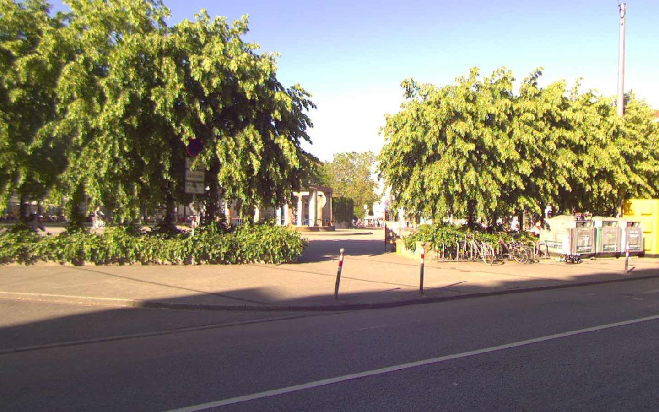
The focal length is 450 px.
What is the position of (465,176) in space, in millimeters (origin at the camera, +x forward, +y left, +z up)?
(15112, -4659, 974)

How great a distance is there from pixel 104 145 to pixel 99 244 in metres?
2.82

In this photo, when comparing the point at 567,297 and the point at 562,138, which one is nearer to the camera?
the point at 567,297

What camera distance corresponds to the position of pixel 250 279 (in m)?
10.5

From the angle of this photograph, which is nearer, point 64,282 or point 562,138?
point 64,282

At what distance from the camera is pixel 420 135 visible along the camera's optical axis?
16.2 m

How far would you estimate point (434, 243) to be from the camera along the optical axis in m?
15.9

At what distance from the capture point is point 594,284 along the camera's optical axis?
1062cm

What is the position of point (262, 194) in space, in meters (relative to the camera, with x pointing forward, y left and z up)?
(14.35, 2.07, 0.34)

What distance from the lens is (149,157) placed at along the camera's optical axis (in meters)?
12.9

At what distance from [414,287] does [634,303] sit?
4.14m

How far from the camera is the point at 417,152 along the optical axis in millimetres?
16378

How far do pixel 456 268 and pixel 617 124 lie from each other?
1099 cm

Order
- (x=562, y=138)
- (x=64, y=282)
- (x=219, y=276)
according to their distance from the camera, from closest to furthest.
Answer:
(x=64, y=282) < (x=219, y=276) < (x=562, y=138)

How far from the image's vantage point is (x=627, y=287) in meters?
10.0

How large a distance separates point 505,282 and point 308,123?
7.93 meters

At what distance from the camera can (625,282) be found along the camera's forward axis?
10995 mm

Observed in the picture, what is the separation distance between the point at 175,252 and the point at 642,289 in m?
12.3

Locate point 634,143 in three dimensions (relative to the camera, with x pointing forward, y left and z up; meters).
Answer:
(18.82, -13.28, 2.62)

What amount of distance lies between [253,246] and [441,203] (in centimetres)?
676

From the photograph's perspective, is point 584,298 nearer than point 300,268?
Yes

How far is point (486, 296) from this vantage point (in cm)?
901

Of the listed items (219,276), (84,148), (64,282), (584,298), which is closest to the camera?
(584,298)
